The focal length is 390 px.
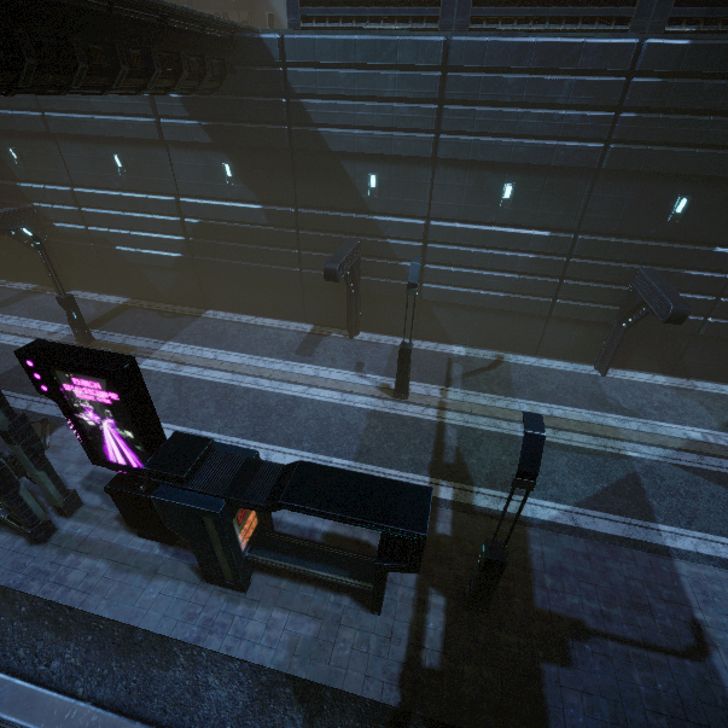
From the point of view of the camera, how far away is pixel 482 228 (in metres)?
16.1

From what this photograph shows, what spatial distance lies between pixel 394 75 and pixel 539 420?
13549 millimetres

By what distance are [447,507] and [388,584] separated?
3014 millimetres

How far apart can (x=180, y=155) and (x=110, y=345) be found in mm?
9492

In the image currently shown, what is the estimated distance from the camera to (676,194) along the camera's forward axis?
1401 centimetres

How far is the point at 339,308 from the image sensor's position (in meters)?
20.1

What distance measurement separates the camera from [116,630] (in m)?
9.27

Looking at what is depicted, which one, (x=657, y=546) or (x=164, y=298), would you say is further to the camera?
(x=164, y=298)

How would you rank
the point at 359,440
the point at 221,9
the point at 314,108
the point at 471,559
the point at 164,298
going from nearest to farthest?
the point at 471,559 < the point at 359,440 < the point at 314,108 < the point at 164,298 < the point at 221,9

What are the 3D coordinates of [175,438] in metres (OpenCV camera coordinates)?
(-4.26, 1.70, 8.79)

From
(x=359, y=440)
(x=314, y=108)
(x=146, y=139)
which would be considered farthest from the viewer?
(x=146, y=139)

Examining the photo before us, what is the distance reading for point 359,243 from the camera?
57.0ft

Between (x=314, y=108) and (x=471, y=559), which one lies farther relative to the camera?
(x=314, y=108)

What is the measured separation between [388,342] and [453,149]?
890cm

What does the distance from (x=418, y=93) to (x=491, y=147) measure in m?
3.32

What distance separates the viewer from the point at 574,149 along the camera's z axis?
1385 cm

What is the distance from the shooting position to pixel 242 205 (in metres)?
18.1

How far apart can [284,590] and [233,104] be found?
17.6m

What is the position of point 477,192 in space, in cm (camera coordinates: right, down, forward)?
(458, -690, 1558)

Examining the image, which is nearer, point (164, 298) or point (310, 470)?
point (310, 470)

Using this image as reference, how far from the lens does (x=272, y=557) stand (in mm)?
9680

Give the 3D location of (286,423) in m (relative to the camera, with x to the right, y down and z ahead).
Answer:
(-2.94, 2.27, 14.76)

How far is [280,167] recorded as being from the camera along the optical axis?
16933 millimetres
